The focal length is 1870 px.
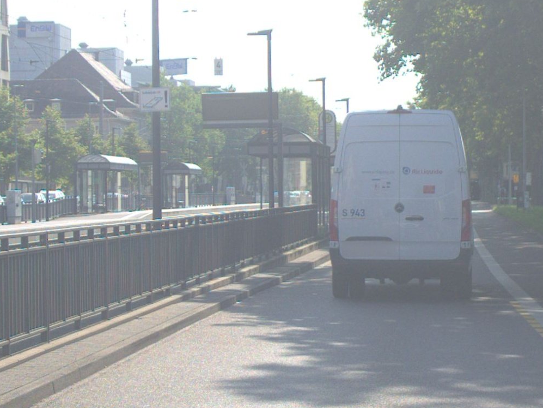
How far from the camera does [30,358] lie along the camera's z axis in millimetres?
14771

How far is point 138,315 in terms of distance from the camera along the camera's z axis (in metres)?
19.6

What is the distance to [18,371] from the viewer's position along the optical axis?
45.6 feet

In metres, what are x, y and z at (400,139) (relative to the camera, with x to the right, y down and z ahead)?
(1.73, -0.85, 25.16)

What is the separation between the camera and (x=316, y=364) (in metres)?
16.4

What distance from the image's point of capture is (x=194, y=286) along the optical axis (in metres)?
25.1

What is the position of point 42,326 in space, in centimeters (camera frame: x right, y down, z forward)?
(-190, 100, 1537)

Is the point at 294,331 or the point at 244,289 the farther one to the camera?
the point at 244,289

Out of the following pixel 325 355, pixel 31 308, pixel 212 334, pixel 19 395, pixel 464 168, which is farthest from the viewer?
pixel 464 168

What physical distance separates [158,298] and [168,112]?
2.57 meters

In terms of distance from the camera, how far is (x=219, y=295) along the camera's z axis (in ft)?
81.1

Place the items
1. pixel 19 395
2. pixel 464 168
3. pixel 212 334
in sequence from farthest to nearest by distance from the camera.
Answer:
pixel 464 168, pixel 212 334, pixel 19 395

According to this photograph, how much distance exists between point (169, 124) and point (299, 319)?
341cm

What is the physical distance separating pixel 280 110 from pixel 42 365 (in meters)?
26.6

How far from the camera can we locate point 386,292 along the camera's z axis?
27.6m

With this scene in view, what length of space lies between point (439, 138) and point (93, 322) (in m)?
8.73

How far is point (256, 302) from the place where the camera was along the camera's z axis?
2511cm

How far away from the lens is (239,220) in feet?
94.5

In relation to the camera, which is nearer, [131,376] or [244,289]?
[131,376]

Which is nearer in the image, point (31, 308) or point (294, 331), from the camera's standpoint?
point (31, 308)

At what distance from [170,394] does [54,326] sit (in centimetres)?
242

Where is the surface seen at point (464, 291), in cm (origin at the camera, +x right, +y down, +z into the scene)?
(267, 120, 2595)

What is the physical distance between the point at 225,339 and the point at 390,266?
674cm
